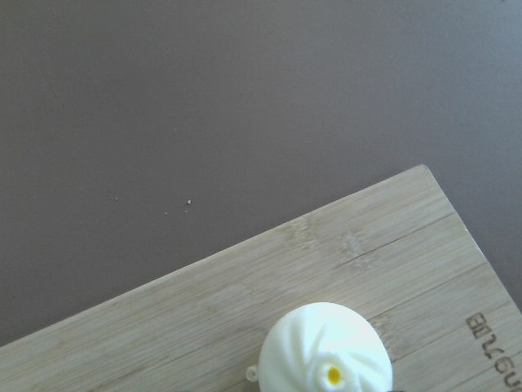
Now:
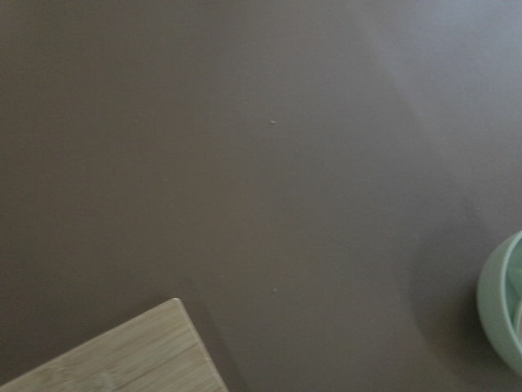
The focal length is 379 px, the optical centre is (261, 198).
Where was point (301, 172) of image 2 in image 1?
out of view
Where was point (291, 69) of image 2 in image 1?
out of view
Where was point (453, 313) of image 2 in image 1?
out of view
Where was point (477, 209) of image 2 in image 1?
out of view
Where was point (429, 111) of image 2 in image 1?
out of view
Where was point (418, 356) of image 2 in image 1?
out of view
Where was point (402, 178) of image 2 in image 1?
out of view
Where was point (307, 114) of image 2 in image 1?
out of view
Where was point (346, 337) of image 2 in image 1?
out of view
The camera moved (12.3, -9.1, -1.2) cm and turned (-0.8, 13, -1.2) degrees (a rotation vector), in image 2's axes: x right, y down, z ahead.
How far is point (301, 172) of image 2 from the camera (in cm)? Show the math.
Match in image 1: out of view, so can't triangulate
Estimated depth ≈ 32.4 cm
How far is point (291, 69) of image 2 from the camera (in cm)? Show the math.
Match in image 1: out of view, so can't triangulate
Estimated depth ≈ 35.4 cm
